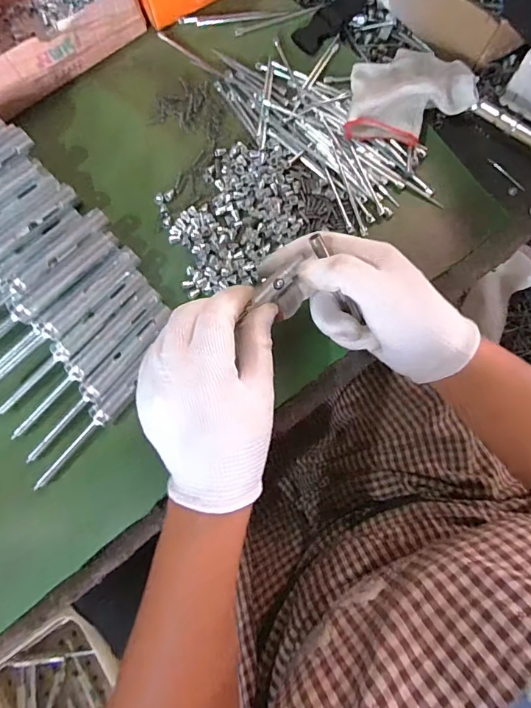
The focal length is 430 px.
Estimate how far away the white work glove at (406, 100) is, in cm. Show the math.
Endpoints: (350, 97), (479, 97)
Physical span ≈ 11.2 cm
Span in pixels = 479 − 350 = 129 px
Depth = focal length × physical span ÷ span in pixels = 430 × 11.2 ÷ 129 = 37.3 cm
